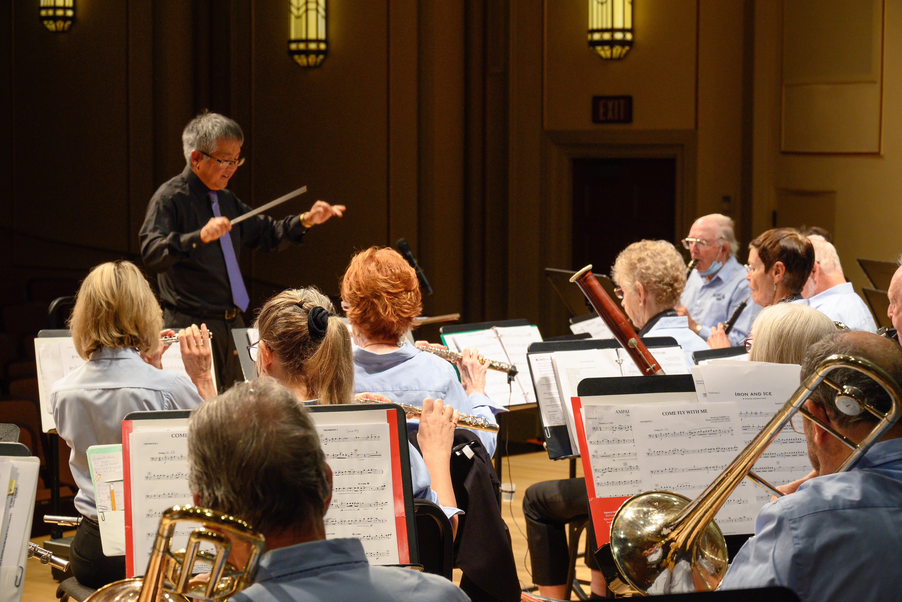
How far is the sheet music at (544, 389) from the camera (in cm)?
581.2
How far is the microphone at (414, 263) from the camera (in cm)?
763.7
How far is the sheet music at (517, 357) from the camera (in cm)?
750.0
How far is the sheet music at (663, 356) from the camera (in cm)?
616.0
